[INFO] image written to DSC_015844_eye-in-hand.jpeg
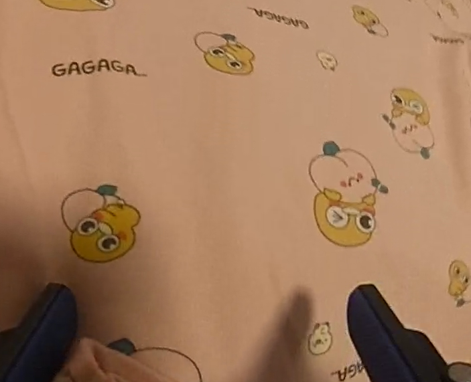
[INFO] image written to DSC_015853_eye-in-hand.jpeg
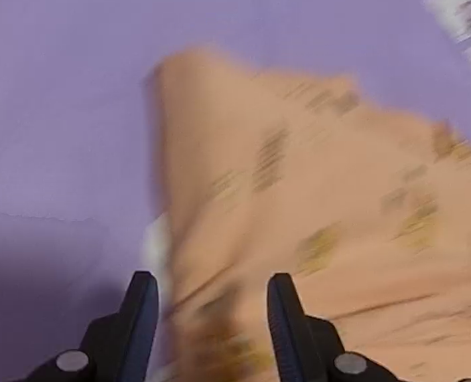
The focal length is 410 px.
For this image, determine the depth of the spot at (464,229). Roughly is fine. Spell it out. ten inches
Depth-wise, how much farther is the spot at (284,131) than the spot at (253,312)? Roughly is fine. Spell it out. one inch
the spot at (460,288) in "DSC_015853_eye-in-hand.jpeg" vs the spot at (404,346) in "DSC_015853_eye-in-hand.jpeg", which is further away the spot at (460,288) in "DSC_015853_eye-in-hand.jpeg"
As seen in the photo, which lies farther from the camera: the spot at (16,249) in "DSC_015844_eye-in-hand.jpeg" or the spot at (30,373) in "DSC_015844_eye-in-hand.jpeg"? the spot at (16,249) in "DSC_015844_eye-in-hand.jpeg"
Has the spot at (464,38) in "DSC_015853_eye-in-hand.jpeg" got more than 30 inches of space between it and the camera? no
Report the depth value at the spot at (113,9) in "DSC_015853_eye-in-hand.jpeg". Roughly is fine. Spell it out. nine inches
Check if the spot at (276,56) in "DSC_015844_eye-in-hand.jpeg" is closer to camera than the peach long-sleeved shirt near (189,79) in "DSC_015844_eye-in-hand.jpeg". no
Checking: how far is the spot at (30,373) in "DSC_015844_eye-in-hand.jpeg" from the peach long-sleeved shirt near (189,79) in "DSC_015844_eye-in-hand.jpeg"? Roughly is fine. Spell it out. five inches
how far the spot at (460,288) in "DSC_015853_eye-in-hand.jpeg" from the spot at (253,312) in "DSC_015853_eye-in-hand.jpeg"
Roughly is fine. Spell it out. six inches
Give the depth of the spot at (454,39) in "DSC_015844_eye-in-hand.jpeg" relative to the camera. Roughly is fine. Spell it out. eleven inches
